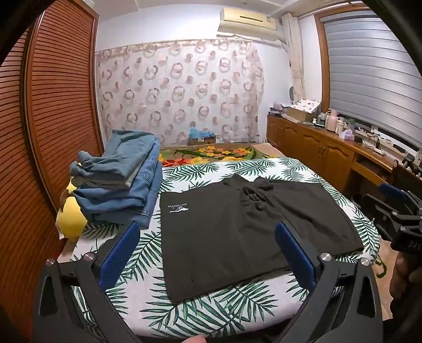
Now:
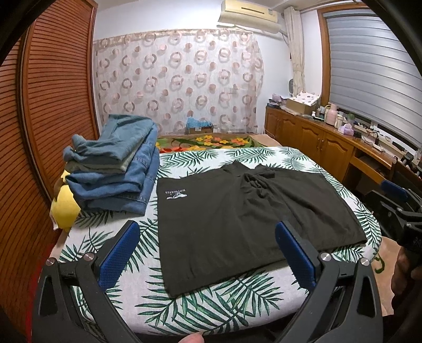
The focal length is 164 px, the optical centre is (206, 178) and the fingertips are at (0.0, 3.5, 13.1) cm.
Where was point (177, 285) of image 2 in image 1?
[178, 292]
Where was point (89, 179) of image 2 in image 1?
[96, 194]
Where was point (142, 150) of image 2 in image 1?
[145, 165]
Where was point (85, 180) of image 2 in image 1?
[92, 195]
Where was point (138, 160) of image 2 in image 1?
[141, 175]
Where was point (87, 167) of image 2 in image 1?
[93, 182]
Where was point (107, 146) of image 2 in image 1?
[112, 163]
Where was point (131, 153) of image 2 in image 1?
[135, 169]
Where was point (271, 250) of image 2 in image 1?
[267, 260]
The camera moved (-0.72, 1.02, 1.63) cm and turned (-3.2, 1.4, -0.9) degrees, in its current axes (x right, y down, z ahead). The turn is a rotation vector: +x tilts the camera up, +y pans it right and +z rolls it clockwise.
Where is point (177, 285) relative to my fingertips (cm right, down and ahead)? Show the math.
Match in image 1: (178, 292)
Lens distortion: too large to triangulate
Estimated depth ≈ 16.1 cm
Right of the camera ≈ -3.5 cm
Down from the camera ≈ 12.6 cm
Offset = (right, down, depth) − fingertips = (-3.5, 12.6, 16.1) − (0.0, 3.5, 13.1) = (-3.5, 9.1, 3.0) cm
Would the fingertips close on that exact spot? no
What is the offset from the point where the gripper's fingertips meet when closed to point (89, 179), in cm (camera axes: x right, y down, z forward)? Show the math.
Match in image 1: (96, 194)
Lens distortion: too large to triangulate
Estimated depth ≈ 22.4 cm
Right of the camera ≈ -19.7 cm
Down from the camera ≈ 0.2 cm
Offset = (right, down, depth) − fingertips = (-19.7, 0.2, 22.4) − (0.0, 3.5, 13.1) = (-19.7, -3.3, 9.3) cm
Would the fingertips close on that exact spot? no
